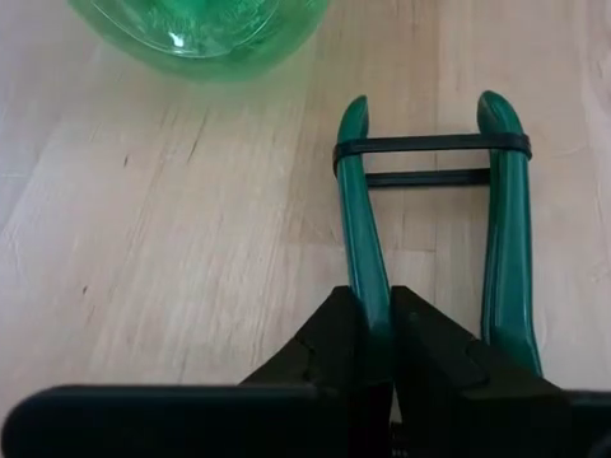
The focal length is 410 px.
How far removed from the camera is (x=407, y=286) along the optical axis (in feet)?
0.354

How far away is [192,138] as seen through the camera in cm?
14.6

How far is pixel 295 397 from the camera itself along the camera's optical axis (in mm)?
35

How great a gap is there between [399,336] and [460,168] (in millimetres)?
58

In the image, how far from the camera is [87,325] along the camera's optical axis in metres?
0.122

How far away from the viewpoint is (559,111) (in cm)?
13.0

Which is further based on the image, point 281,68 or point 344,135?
point 281,68

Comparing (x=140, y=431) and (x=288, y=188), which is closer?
(x=140, y=431)

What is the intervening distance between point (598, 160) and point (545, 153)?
0.052ft

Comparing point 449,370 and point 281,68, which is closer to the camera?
point 449,370

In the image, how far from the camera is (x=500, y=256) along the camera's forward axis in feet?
0.326

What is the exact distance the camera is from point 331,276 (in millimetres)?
116

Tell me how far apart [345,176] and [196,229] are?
1.98 inches

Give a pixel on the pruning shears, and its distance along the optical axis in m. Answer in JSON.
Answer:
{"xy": [499, 242], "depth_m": 0.101}

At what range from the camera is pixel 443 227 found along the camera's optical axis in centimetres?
11.4

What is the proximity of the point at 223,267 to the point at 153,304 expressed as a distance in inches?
0.89

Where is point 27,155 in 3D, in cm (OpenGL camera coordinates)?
(-9.9, 2.6, -15.3)

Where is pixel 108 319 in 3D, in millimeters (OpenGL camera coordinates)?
(-57, -26, -122)
